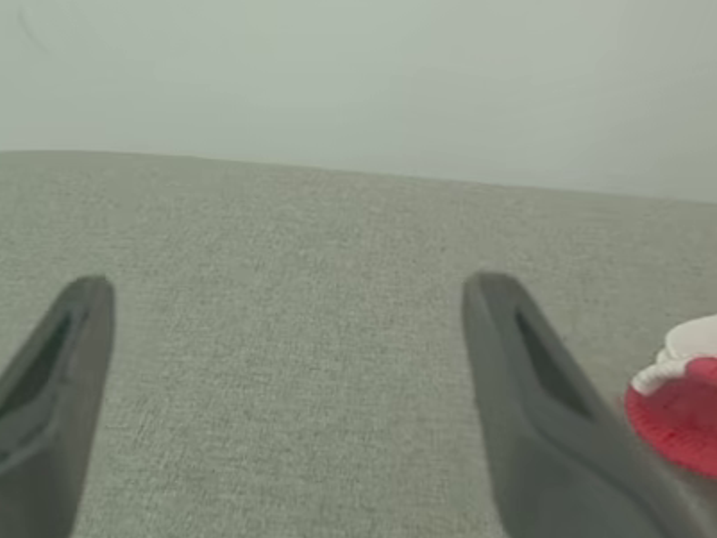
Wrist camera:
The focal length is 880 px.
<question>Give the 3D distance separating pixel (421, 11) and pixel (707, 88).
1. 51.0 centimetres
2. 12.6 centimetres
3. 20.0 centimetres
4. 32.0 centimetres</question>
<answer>3.</answer>
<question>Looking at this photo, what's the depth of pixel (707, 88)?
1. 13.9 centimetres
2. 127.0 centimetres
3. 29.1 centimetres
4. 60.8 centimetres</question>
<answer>4.</answer>
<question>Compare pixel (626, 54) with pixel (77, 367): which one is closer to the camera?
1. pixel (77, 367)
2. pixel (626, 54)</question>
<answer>1.</answer>
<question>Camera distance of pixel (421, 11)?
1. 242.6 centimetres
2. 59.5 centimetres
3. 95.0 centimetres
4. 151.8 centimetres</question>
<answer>2.</answer>
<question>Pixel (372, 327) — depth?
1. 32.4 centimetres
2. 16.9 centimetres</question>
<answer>1.</answer>
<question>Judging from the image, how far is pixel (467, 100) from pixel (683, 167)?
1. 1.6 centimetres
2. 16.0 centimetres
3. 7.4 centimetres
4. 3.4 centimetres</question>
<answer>2.</answer>
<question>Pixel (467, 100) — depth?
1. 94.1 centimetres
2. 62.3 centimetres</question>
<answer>2.</answer>
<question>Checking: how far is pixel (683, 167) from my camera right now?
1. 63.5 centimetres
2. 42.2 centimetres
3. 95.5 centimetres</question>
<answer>1.</answer>
